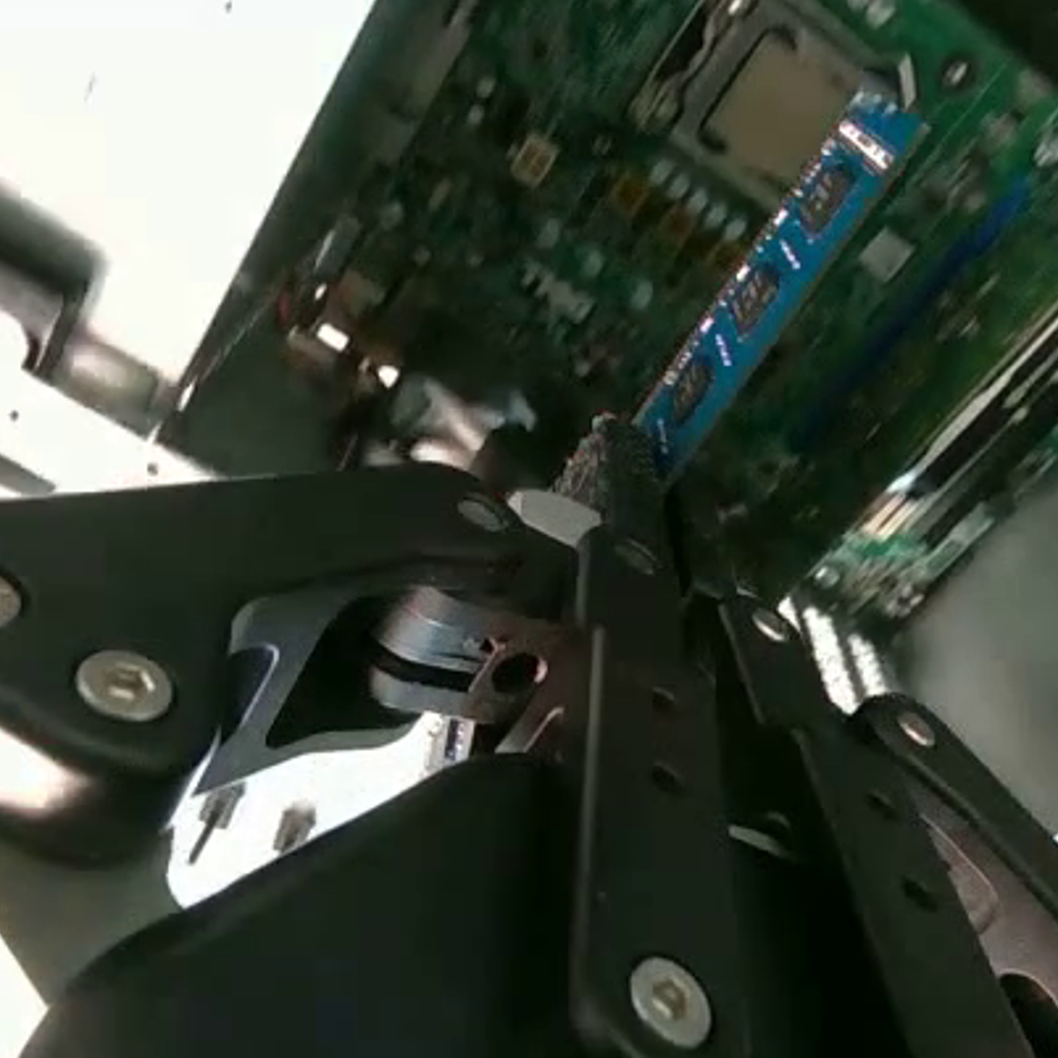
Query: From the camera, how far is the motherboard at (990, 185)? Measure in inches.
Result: 12.6 in.
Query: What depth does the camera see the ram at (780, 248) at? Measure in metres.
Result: 0.149 m.
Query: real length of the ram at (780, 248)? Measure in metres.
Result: 0.057 m.
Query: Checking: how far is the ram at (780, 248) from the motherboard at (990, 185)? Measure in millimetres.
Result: 213 mm.
